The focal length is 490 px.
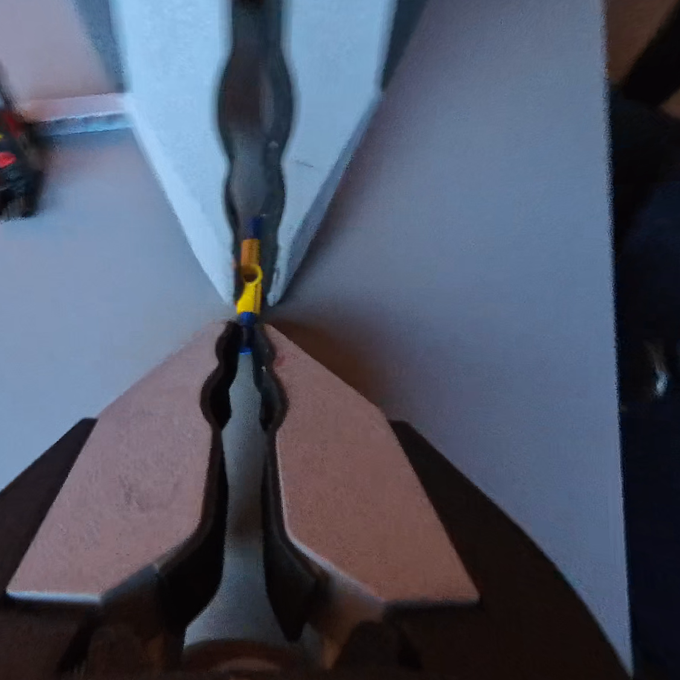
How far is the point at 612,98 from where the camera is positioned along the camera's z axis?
0.36 metres

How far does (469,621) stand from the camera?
64mm

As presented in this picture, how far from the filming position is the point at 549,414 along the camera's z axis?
17.0 cm

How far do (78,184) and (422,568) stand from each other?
0.507 ft

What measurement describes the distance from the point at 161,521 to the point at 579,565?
137mm

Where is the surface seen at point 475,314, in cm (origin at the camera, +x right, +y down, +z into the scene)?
(4.2, -0.8, 17.5)

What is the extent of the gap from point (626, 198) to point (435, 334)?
21.6 cm

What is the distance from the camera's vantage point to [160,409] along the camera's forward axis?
9.1 centimetres

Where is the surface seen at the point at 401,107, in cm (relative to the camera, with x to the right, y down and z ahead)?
(1.9, -8.4, 19.2)

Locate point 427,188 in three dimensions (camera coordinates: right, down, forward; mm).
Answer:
(27, -52, 185)

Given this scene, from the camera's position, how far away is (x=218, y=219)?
130 millimetres

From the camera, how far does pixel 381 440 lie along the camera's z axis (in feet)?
0.30

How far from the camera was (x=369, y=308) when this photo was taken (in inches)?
6.53

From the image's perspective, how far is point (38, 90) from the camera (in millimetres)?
158

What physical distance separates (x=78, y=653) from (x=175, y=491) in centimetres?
2.7

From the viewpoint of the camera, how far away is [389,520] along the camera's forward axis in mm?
76
